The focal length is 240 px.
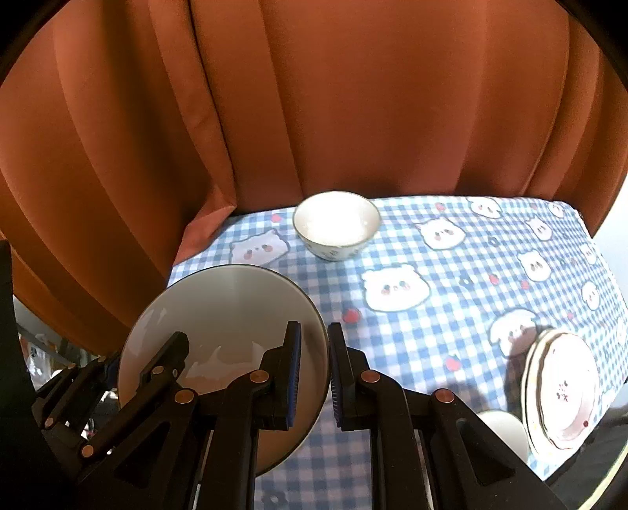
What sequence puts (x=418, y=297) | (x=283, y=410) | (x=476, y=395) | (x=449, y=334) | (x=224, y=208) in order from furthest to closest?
1. (x=224, y=208)
2. (x=418, y=297)
3. (x=449, y=334)
4. (x=476, y=395)
5. (x=283, y=410)

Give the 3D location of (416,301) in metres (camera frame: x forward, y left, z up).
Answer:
(0.322, -0.149, -0.046)

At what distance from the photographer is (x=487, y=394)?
0.22m

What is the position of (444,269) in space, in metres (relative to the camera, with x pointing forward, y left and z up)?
(0.352, -0.215, 0.000)

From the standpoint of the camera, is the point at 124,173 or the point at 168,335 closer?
the point at 168,335

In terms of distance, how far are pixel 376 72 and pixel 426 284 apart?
0.33m

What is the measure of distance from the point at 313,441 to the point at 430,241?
362mm

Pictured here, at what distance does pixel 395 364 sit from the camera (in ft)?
0.89

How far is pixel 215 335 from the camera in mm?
144

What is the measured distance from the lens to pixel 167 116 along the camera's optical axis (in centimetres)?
30.6

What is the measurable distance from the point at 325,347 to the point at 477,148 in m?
0.52

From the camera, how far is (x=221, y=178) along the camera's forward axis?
0.34 m

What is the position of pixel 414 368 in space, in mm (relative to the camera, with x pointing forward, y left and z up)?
(264, -127, -123)

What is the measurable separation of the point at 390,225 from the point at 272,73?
1.050ft

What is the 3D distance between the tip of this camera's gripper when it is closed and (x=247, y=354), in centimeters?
4.9

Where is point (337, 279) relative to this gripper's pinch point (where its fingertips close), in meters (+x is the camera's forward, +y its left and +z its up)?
(0.227, -0.037, 0.022)

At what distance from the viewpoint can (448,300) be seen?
316 millimetres

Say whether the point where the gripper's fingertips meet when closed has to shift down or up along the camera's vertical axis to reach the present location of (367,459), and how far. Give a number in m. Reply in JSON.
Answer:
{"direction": "down", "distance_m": 0.173}

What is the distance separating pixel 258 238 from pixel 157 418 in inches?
15.25

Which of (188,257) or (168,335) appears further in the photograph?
(188,257)

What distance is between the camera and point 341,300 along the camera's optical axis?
0.33 metres

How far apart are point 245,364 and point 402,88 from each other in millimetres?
413

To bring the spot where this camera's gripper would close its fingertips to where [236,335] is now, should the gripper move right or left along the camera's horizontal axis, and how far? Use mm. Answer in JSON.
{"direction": "left", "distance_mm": 50}

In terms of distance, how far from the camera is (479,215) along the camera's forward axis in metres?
0.43

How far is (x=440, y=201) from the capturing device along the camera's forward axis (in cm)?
45.2

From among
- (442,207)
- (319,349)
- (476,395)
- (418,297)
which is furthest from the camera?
(442,207)

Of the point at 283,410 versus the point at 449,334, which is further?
the point at 449,334
